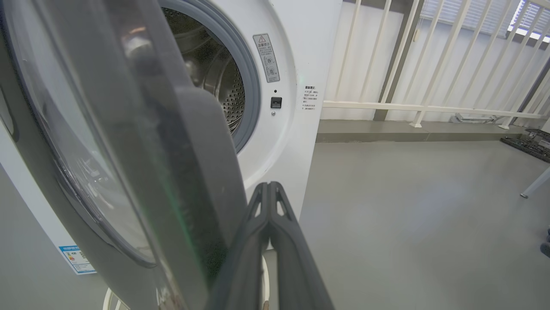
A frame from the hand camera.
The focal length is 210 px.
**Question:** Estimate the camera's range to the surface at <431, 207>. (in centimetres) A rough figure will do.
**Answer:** 88 cm.

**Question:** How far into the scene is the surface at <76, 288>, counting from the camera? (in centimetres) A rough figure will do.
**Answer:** Approximately 48 cm.

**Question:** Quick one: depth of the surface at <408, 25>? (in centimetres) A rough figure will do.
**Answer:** 120 cm.

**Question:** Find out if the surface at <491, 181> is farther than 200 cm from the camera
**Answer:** no

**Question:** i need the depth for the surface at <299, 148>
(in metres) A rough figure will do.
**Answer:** Close to 0.46 m.

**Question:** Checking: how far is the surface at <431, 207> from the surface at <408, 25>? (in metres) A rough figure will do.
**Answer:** My estimate is 1.03 m.

